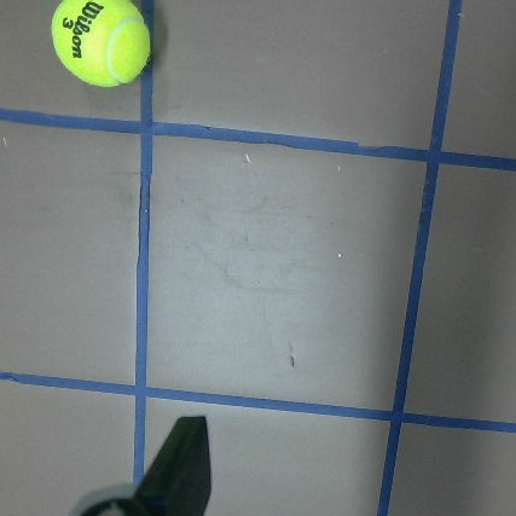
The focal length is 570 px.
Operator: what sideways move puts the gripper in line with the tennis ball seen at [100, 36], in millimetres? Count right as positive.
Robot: -180
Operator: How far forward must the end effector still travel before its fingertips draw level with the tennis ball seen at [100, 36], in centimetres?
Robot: 26.2
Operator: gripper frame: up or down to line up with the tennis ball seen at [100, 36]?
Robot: up
